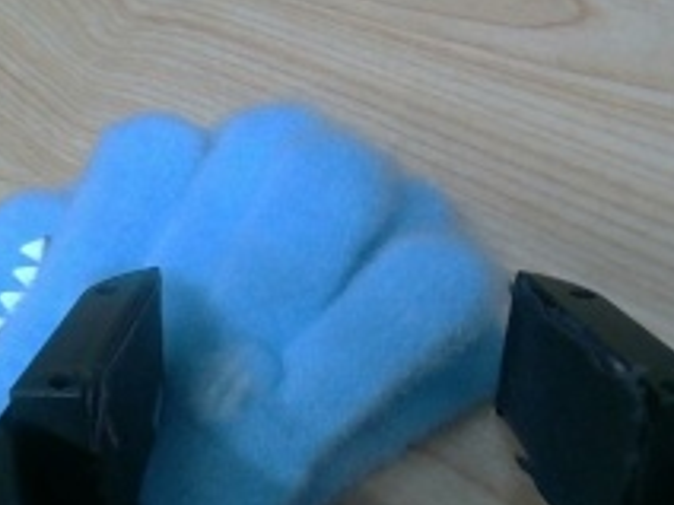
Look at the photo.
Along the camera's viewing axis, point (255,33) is 6.2 inches out.
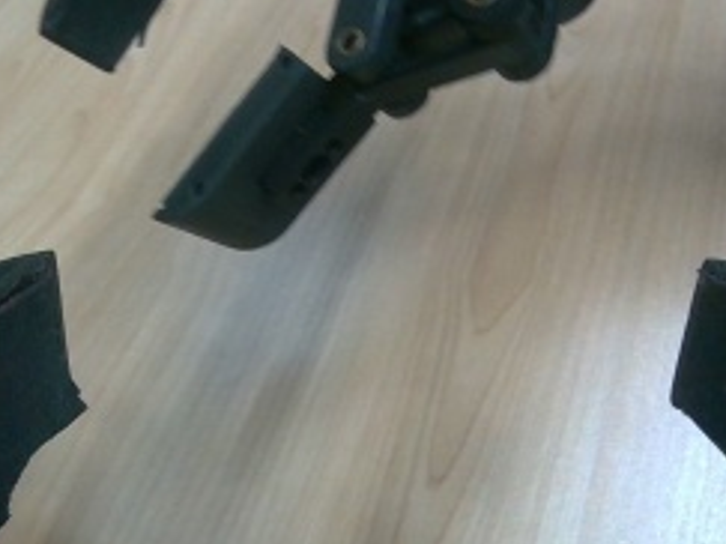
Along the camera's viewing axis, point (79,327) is 10.1 inches out.
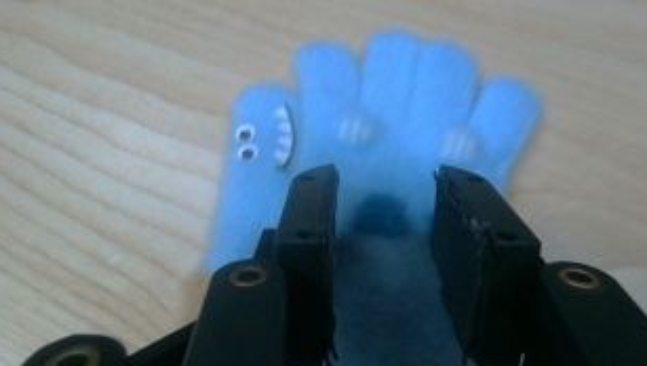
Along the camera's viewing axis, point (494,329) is 2.9 inches out.
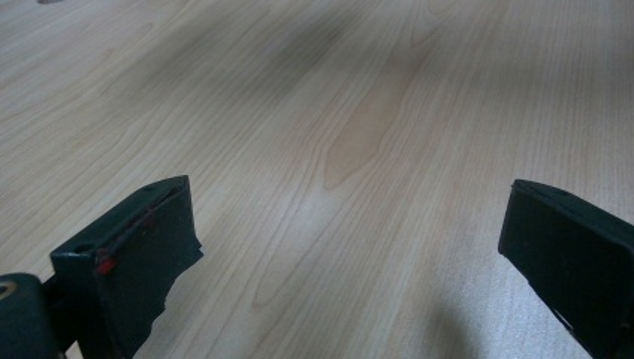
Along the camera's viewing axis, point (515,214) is 3.4 inches out.
